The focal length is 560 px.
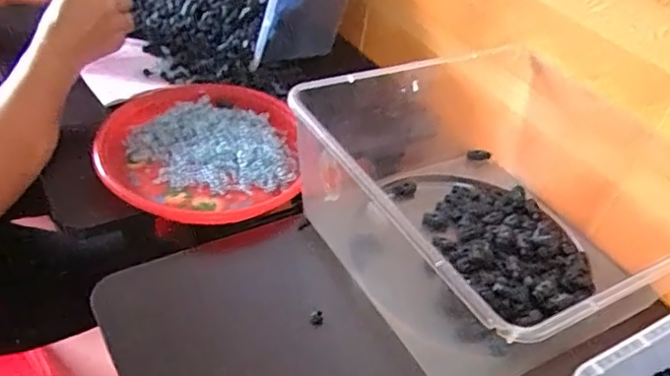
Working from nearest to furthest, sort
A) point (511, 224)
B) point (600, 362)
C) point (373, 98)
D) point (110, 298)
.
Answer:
point (600, 362) < point (110, 298) < point (373, 98) < point (511, 224)

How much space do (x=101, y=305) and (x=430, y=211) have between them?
35.0 centimetres

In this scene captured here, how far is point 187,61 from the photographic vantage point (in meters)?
0.77

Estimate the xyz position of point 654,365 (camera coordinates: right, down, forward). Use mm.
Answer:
(227, 127, 402)

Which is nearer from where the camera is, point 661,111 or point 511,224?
point 661,111

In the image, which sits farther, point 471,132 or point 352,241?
point 471,132

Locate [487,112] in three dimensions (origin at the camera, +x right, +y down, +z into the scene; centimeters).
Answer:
(18.0, -8.8, 68.6)

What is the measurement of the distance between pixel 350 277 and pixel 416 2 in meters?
0.53

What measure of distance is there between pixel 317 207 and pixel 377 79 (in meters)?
0.16

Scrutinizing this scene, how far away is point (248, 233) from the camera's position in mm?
579

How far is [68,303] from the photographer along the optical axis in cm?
67.9

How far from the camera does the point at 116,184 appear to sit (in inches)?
22.47

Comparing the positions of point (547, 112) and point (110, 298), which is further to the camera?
point (547, 112)

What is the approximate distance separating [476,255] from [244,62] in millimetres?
407

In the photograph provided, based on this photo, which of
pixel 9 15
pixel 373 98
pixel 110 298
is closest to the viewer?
pixel 110 298

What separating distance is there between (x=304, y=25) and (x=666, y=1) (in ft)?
1.44

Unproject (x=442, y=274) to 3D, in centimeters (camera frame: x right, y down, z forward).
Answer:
(7.1, 5.7, 37.2)

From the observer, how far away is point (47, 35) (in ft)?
2.08

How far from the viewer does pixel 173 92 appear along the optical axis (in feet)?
2.38

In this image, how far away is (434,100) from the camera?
0.68 meters

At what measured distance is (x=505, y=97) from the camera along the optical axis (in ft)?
2.22

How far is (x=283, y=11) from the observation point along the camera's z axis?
758mm

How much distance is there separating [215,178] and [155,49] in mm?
316
